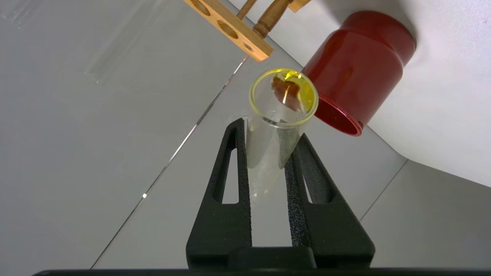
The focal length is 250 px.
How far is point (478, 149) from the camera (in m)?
0.295
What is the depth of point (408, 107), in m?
0.322
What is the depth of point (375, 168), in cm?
52.8
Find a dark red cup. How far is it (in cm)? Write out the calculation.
Position in the image: (353, 67)
Edge pixels: (320, 118), (391, 17)
Apparent span = √((391 - 320)² + (118 - 17)²) = 123 px
True span ≈ 11.0 cm
Distance from the camera = focal length · true span / apparent span = 250 · 11.0 / 123 = 22.4 cm
